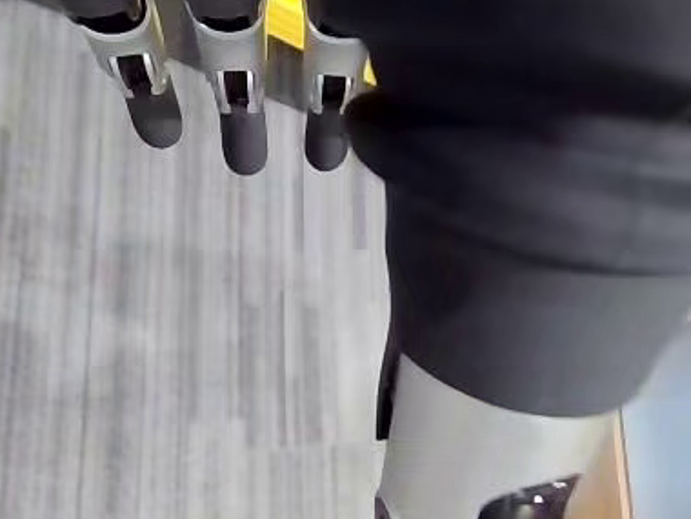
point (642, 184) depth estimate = 6.5 centimeters
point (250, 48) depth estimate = 15.3 centimeters
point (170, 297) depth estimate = 63.2 centimeters
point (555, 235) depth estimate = 6.8 centimeters
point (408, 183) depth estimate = 7.4 centimeters
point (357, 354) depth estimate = 79.8 centimeters
